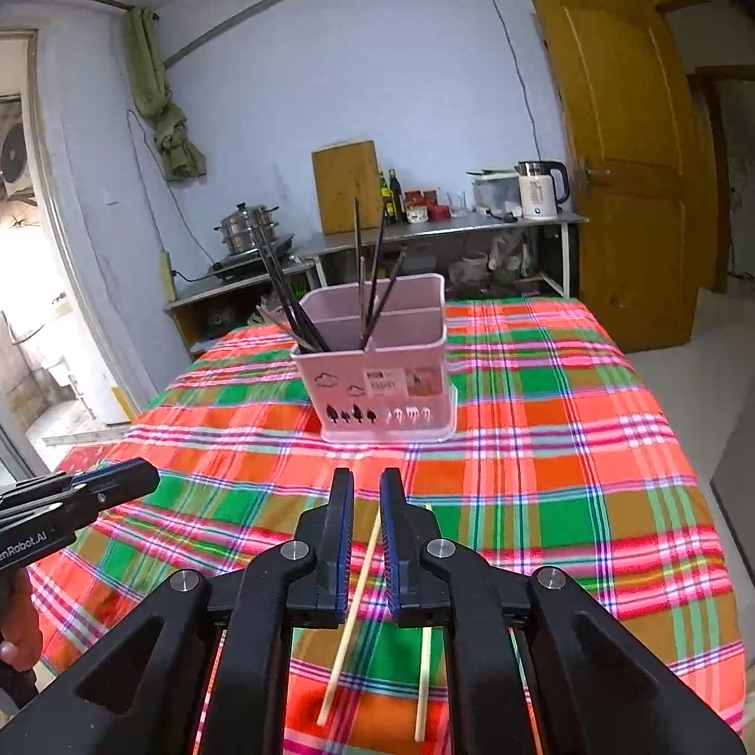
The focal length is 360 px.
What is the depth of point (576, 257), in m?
1.290
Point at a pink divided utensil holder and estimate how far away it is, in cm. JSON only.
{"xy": [387, 391], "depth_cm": 33.6}
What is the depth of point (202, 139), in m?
1.403
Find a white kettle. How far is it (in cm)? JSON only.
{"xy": [538, 187], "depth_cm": 106.2}
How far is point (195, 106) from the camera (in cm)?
128.5
